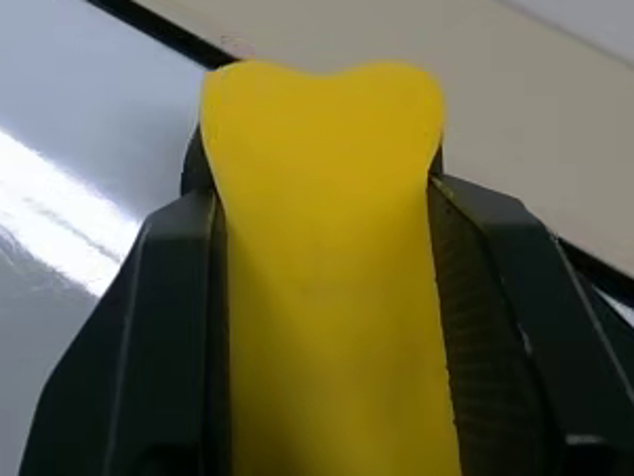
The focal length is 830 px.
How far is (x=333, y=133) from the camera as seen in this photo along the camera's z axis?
0.347 feet

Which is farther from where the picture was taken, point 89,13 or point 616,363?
point 89,13

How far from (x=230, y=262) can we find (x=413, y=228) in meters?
0.02

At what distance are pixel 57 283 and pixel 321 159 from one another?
2.02 inches

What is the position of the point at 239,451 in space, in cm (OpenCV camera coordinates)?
(-0.8, 2.2, 9.0)

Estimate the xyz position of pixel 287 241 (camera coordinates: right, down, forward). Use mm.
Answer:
(-4, 0, 98)

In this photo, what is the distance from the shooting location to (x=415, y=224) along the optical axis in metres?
0.10

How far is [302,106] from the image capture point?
10.7 cm

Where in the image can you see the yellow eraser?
[335,352]

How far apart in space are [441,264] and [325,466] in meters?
0.03

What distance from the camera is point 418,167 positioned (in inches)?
4.17

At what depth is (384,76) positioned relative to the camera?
0.367 ft

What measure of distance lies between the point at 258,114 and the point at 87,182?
0.137 feet

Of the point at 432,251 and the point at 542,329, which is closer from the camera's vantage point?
the point at 542,329

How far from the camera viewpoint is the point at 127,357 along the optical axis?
0.222 ft

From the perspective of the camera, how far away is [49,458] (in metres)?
0.06

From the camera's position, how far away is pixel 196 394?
65 millimetres

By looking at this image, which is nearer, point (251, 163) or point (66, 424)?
point (66, 424)
